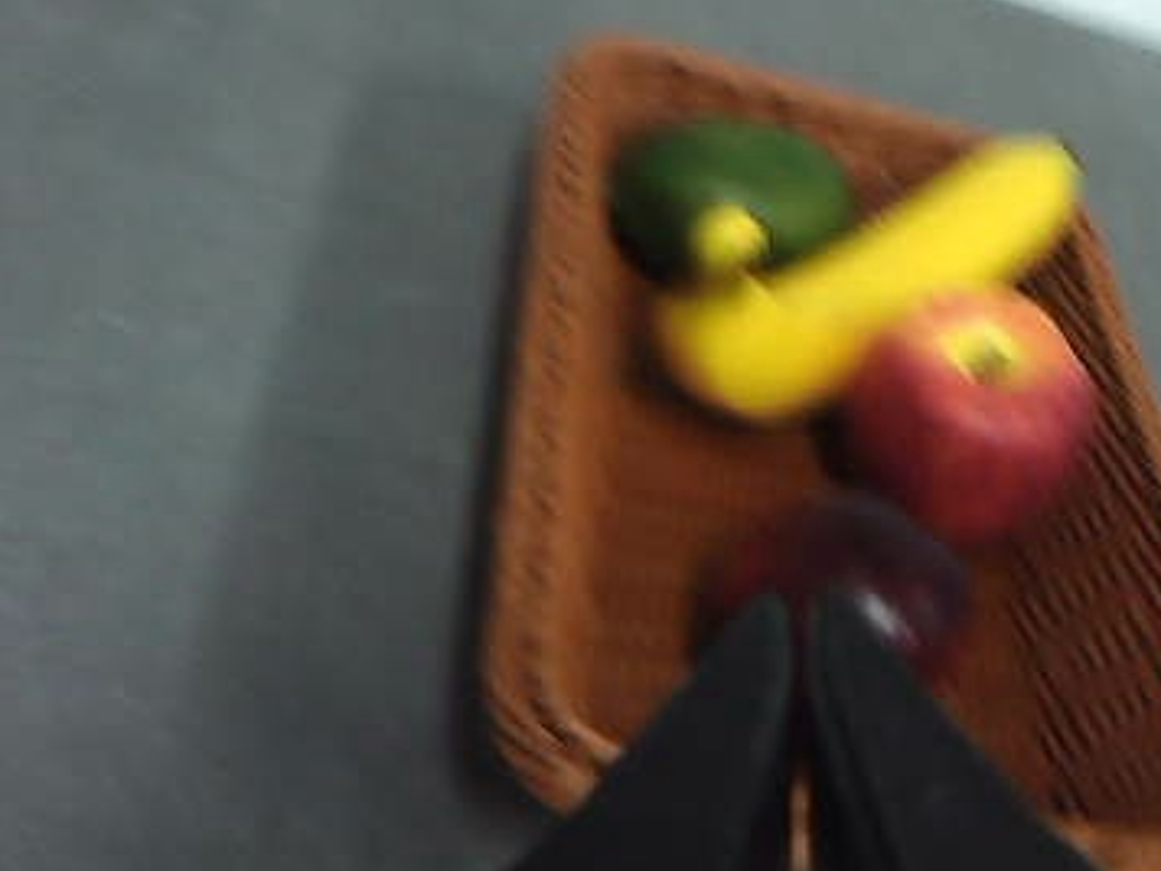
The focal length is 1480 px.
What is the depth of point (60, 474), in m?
0.36
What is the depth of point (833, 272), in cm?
45.0
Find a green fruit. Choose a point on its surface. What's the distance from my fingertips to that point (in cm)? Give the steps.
Where the fingertips would meet: pixel (812, 638), depth ≈ 12.3 cm
Green fruit: pixel (732, 187), depth ≈ 46.3 cm
Ahead = object depth - fingertip depth = 46.3 - 12.3 = 34.0 cm
Right of the fingertips ≈ -2.2 cm
Down from the fingertips ≈ -5.9 cm
Total distance = sqrt(ahead^2 + right^2 + down^2) = sqrt(34.0^2 + (-2.2)^2 + (-5.9)^2) = 34.6 cm
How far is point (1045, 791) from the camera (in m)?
0.40
